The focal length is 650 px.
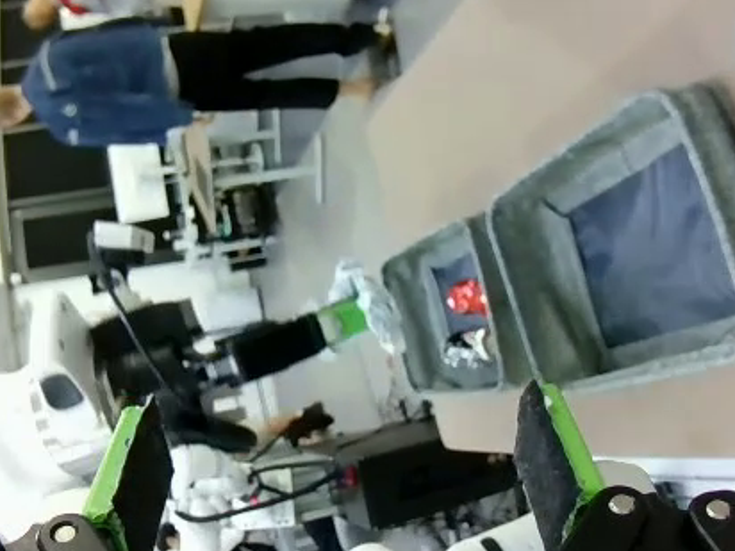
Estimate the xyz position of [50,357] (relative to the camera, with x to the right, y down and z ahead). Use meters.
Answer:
(-0.180, 0.049, 0.345)

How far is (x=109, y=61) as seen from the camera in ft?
7.950

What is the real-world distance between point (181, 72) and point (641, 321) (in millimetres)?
2331

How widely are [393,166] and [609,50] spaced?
55.8 cm

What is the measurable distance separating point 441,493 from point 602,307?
59.80 inches

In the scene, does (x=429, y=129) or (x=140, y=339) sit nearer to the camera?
(x=140, y=339)

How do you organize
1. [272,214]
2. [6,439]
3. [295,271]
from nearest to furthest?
1. [6,439]
2. [295,271]
3. [272,214]

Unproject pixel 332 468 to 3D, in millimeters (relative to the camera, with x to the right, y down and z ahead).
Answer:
(-106, 633, 2097)

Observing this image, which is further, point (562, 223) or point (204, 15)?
point (204, 15)

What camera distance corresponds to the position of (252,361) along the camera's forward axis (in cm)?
39.8

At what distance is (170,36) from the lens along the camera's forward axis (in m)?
2.559

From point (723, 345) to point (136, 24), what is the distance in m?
2.730

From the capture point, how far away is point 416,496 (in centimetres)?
200.1

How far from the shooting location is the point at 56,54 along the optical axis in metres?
2.366

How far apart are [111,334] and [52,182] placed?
6254 mm

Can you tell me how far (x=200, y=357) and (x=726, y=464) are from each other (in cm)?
64.1

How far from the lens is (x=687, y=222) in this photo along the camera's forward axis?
546mm

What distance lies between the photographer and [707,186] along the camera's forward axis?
1.433ft

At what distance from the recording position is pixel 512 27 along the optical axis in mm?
731

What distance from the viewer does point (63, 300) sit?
377 millimetres

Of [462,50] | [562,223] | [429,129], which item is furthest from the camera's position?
[429,129]

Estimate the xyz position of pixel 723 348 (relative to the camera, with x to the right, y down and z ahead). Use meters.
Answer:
(0.278, 0.059, 0.459)

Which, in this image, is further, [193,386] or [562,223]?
[562,223]
